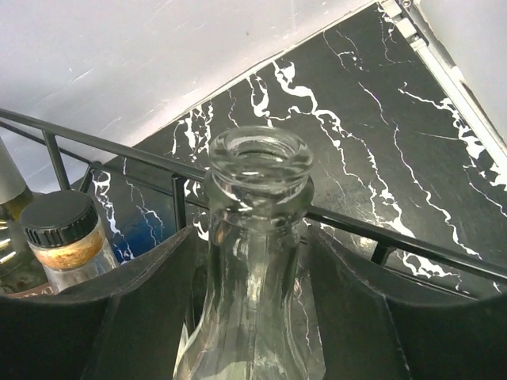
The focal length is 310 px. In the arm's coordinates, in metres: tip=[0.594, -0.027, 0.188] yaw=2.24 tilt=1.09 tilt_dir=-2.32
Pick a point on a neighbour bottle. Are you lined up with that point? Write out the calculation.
Neighbour bottle: pixel (257, 182)
Where the gripper would land, going straight down: (250, 234)
Offset right in the picture ≈ 0.021 m
Offset up in the picture ≈ 0.010 m
Picture right, in the arm's axes = (cos(yaw), sin(yaw)) = (cos(2.24), sin(2.24)) = (-0.620, 0.784)
Picture up, in the arm's axes = (-sin(yaw), cos(yaw)) = (-0.784, -0.620)
Move = offset right × picture right + offset up × picture up = 0.021 × (-0.620, 0.784) + 0.010 × (-0.784, -0.620) = (-0.021, 0.010) m
New position = tip + move = (0.594, -0.027) + (-0.021, 0.010) = (0.573, -0.017) m
Distance to move = √((-0.021)² + 0.010²) = 0.023 m
Lined up (within 0.02 m)? 0.023 ≥ 0.02, so no
